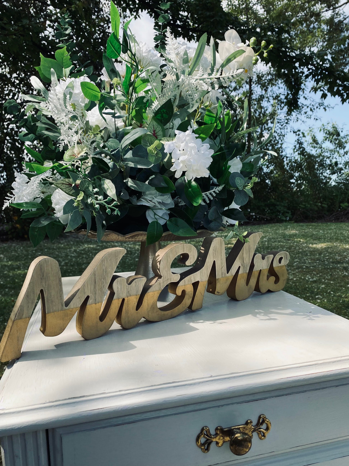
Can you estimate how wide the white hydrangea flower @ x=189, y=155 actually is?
87 millimetres

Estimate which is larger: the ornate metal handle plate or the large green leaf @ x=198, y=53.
the ornate metal handle plate

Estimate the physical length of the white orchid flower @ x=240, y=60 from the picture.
93 millimetres

